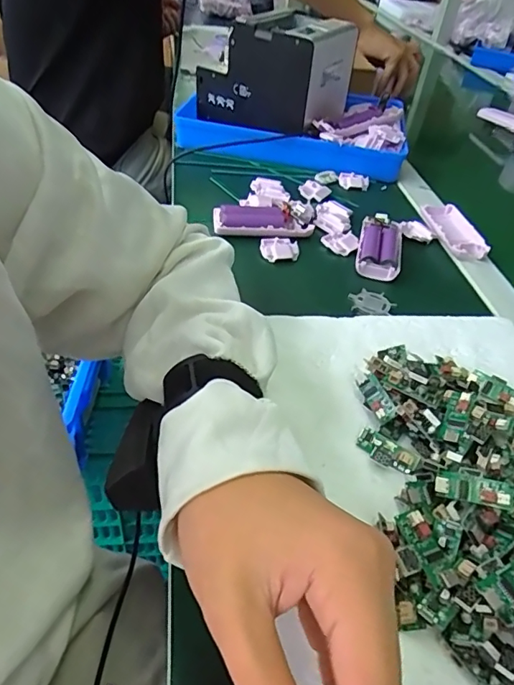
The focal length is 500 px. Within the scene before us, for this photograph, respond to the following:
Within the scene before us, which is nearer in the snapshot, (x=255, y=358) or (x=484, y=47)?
(x=255, y=358)

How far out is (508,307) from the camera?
0.481 meters

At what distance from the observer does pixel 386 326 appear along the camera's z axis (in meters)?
0.418

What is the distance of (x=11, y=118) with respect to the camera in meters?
0.235

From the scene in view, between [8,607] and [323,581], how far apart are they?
233 mm

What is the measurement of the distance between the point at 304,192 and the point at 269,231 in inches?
4.58

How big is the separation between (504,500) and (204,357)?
0.178m

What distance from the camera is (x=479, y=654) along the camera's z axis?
23.2cm

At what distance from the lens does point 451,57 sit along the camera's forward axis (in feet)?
4.340

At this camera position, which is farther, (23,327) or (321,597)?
(23,327)

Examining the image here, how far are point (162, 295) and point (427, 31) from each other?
1.521m

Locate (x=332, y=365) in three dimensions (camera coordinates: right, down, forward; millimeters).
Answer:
(57, 18, 376)

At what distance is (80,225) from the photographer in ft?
0.898

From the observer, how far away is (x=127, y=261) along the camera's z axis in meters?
0.300

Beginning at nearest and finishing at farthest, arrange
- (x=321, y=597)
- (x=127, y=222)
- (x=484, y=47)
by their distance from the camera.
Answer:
(x=321, y=597) → (x=127, y=222) → (x=484, y=47)

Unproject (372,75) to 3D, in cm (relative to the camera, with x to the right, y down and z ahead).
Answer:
(19.5, -45.0, 83.3)

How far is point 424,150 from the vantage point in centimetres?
110.0

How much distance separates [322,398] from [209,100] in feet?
1.726

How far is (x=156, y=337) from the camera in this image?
298 mm

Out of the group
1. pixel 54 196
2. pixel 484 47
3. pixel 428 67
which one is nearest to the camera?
pixel 54 196

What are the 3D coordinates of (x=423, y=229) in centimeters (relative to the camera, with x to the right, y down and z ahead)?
(18.5, -12.6, 55.2)

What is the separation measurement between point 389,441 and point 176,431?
5.94 inches

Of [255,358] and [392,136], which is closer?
[255,358]
